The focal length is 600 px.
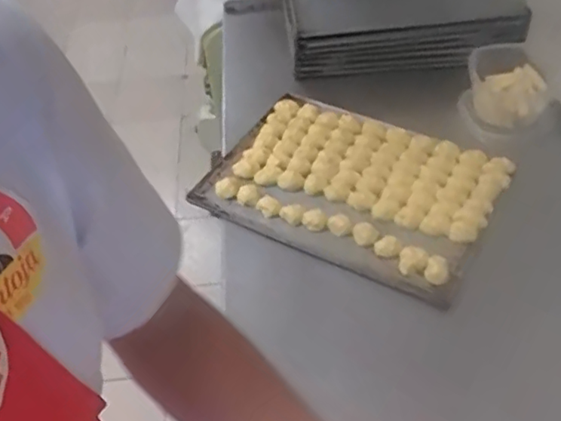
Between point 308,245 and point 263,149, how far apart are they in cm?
21.6

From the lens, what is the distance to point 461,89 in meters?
1.120

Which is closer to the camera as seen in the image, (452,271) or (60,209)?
(60,209)

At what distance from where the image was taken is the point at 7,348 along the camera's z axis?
26.1cm

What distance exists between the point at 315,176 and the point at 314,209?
0.090 meters

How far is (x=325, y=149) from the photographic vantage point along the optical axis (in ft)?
3.417

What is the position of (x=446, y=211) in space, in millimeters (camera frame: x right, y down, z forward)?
(253, 2, 909)

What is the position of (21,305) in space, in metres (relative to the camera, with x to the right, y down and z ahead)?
(-0.119, 0.044, 0.274)

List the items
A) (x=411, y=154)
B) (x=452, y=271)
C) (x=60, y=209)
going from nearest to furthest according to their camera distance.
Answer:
(x=60, y=209) < (x=452, y=271) < (x=411, y=154)

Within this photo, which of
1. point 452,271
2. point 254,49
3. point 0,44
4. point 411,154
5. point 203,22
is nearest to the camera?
point 0,44

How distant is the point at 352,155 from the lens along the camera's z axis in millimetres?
1046

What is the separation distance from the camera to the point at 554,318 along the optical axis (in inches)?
33.70

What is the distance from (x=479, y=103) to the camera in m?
1.093

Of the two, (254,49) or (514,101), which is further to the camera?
(254,49)

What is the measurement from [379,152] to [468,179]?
0.157 metres

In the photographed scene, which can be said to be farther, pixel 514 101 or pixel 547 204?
pixel 514 101

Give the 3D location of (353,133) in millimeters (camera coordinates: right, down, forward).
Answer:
(130, -136, 1064)

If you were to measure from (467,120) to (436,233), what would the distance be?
29.4 cm

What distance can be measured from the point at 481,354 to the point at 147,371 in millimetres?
602

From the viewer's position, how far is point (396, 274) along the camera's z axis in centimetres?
84.0

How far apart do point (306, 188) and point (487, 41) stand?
1.655 ft

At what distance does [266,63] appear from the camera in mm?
1490

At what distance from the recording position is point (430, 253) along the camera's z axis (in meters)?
0.841
